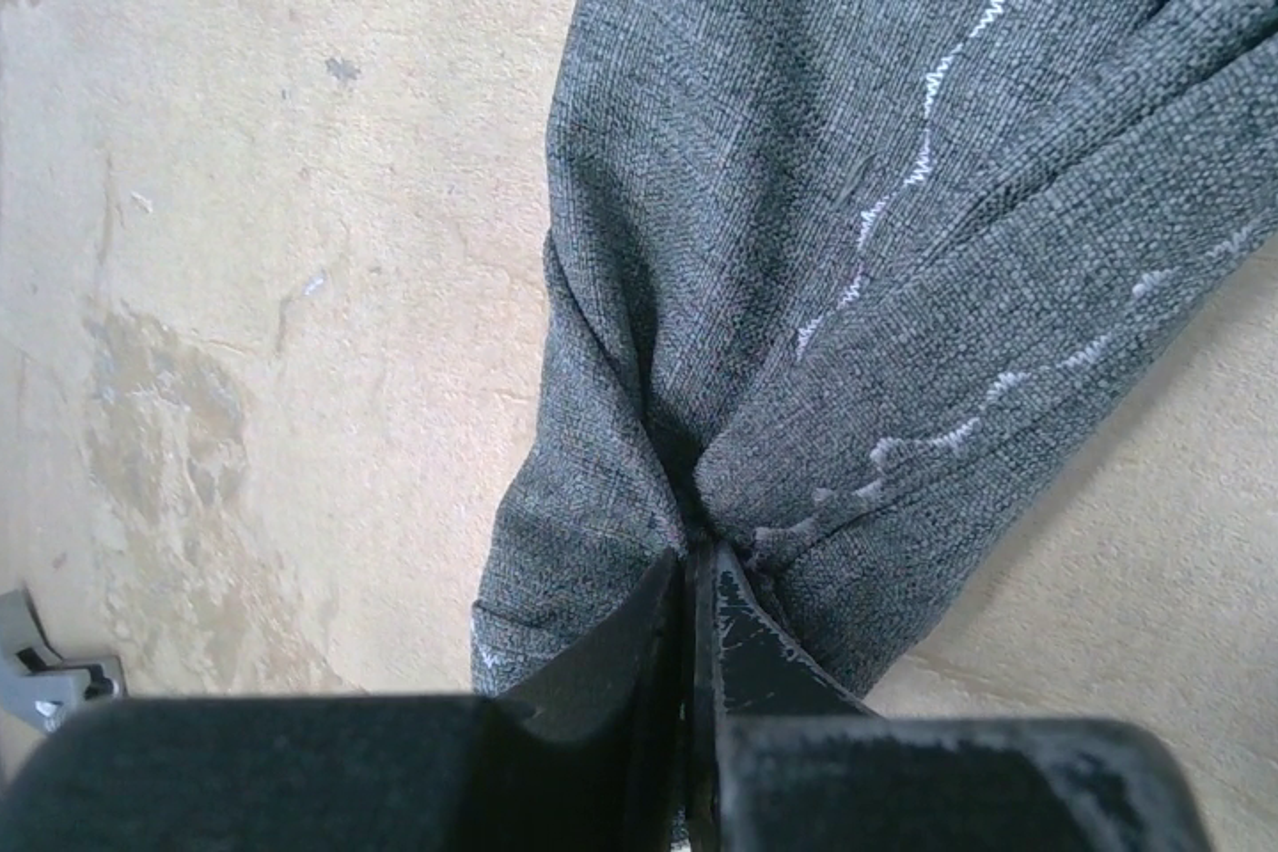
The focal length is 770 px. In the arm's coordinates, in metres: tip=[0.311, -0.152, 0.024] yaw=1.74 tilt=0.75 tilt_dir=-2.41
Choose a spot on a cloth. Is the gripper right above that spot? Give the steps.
Cloth: pixel (913, 205)
Going straight down, the gripper lands at: (732, 539)
Error right in the image ≈ 0.038 m
Error up in the image ≈ 0.066 m
Image right, in the arm's axes = (cos(yaw), sin(yaw)) = (cos(1.74), sin(1.74)) = (-0.168, 0.986)
Image up, in the arm's axes = (-sin(yaw), cos(yaw)) = (-0.986, -0.168)
Move = error right · image right + error up · image up = 0.038 · (-0.168, 0.986) + 0.066 · (-0.986, -0.168) = (-0.071, 0.026) m
Target = tip + move = (0.311, -0.152) + (-0.071, 0.026) = (0.240, -0.126) m
Distance to move = √((-0.071)² + 0.026²) = 0.076 m
Lined up (within 0.02 m)? 0.076 ≥ 0.02, so no
